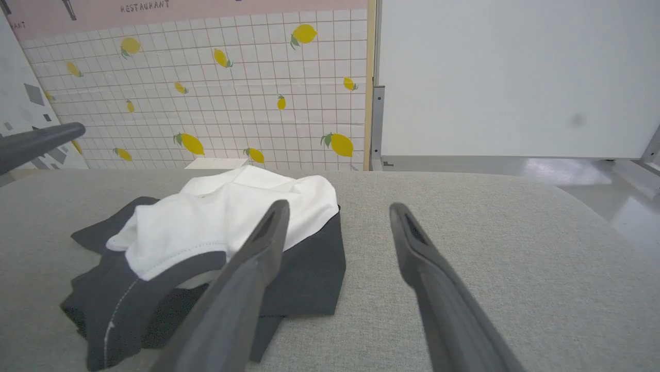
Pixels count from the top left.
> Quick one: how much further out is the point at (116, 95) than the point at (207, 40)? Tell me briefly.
It's 12 cm deeper.
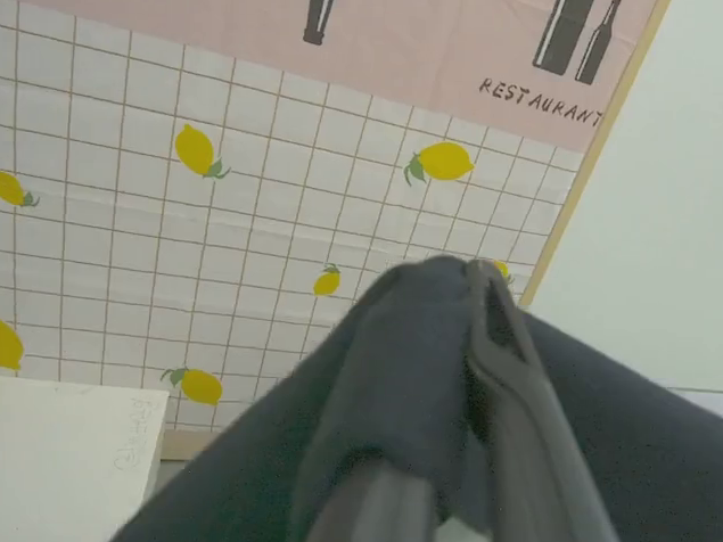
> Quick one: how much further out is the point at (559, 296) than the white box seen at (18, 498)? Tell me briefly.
It's 41 cm deeper.
